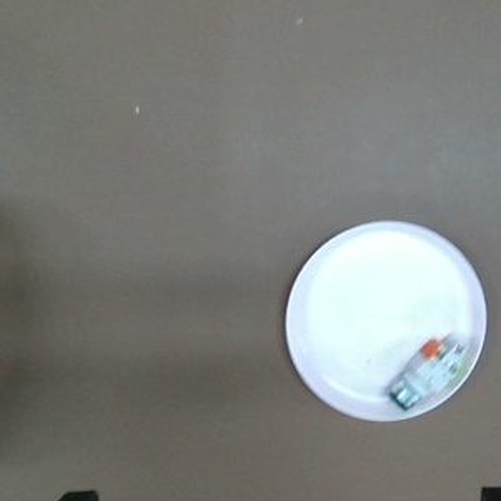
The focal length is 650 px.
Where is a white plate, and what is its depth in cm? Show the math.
Position in the image: (386, 288)
Edge pixels: (287, 321), (485, 321)
Size in the image = 485 − 287 = 198 px
Physical size ≈ 18.5 cm
Distance from the camera = focal length × physical size / size in the image = 650 × 18.5 / 198 = 60.7 cm
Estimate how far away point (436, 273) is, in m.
0.60
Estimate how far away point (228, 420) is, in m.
0.61
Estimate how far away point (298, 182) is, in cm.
59.7
